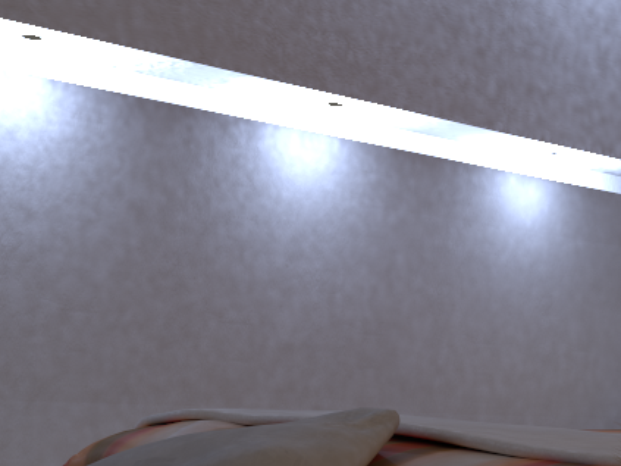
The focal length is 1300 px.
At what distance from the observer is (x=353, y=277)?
13.1 feet

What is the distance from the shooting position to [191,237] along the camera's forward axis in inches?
144

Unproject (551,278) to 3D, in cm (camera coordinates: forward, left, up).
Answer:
(456, -85, -16)

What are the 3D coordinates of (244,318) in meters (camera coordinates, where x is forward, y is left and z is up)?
(3.75, 0.19, -0.25)

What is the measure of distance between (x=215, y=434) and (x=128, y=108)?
7.14ft

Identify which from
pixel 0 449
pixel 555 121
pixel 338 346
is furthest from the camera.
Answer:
pixel 555 121

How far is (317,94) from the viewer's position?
3736mm

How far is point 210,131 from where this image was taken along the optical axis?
3725 mm

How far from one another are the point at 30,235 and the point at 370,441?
2042 millimetres

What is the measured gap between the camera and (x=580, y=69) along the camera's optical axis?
4.36 meters

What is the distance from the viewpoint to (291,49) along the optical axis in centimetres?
364

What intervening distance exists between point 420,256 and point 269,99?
747 millimetres

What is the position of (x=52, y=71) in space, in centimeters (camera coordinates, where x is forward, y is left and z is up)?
(344, 66, 41)

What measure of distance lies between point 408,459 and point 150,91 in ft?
7.38

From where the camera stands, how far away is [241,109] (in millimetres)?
3793

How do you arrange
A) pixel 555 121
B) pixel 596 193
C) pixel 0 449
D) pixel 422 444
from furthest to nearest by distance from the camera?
pixel 596 193 → pixel 555 121 → pixel 0 449 → pixel 422 444

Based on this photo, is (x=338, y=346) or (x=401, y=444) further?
(x=338, y=346)

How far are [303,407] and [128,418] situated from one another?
590mm

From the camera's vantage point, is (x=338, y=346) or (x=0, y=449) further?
(x=338, y=346)

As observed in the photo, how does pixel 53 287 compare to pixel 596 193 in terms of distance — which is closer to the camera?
pixel 53 287

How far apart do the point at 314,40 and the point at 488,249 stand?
1.07 m

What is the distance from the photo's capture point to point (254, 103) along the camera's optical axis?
3823mm

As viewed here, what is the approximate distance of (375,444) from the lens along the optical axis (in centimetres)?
150
